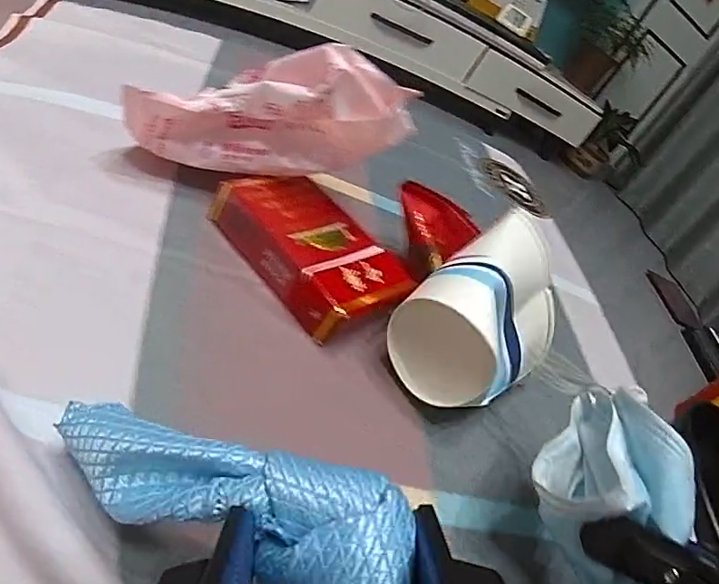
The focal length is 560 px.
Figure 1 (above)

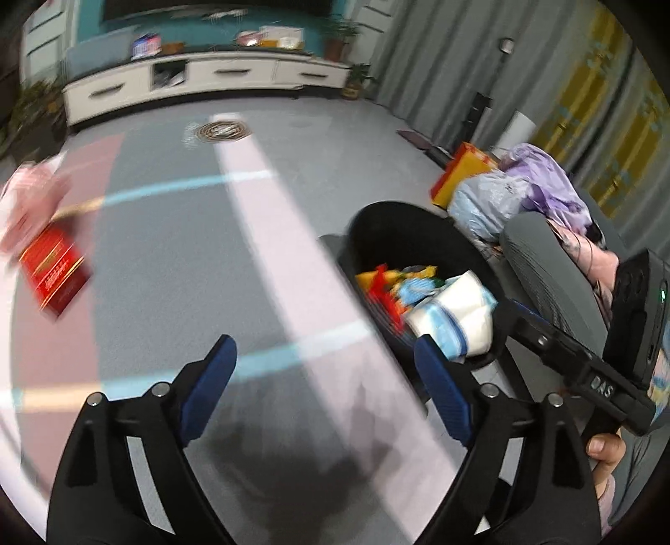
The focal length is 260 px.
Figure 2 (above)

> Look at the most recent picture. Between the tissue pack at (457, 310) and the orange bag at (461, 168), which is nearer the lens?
That would be the tissue pack.
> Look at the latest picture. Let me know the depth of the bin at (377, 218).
The depth is 30.8 centimetres.
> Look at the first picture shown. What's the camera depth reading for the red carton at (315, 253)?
I'd estimate 25.2 centimetres.
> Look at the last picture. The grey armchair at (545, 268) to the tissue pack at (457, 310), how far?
I'd say 47.4 centimetres.
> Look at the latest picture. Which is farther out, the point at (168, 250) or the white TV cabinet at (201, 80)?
That's the white TV cabinet at (201, 80).
